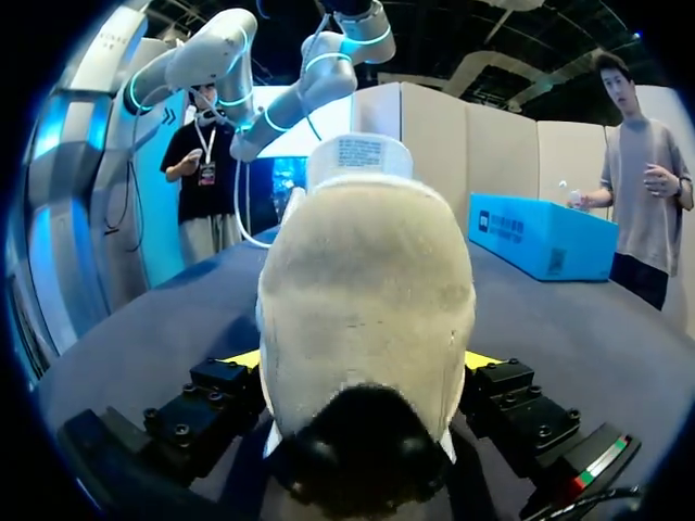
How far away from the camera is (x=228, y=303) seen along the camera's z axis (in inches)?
9.18

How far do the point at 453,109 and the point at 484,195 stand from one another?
5.443 ft

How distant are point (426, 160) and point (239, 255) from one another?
166.8 centimetres

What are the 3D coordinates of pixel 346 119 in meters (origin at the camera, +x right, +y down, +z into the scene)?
(-0.133, -1.232, 1.627)

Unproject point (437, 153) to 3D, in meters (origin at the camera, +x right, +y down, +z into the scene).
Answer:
(0.611, -0.934, 1.647)

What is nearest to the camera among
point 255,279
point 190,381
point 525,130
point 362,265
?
point 362,265

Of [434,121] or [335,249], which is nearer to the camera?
[335,249]

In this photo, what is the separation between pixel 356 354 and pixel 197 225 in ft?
4.069

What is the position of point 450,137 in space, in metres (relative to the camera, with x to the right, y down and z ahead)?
(0.746, -1.110, 1.625)

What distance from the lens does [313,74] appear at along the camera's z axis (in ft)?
1.093

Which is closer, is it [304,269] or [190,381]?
[304,269]

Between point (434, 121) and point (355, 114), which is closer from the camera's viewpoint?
point (434, 121)

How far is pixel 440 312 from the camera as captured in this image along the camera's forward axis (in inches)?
2.41

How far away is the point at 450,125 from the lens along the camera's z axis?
1.593m

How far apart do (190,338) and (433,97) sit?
2150mm

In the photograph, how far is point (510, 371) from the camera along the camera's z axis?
0.066m

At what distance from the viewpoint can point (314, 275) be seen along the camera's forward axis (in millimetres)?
61

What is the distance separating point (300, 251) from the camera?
0.204 feet

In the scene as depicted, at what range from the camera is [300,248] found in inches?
2.45

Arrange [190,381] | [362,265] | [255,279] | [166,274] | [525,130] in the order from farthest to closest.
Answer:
[166,274], [525,130], [255,279], [190,381], [362,265]

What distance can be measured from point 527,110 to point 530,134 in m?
3.534

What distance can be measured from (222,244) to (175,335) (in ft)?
3.694

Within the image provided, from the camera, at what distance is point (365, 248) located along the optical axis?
60 mm
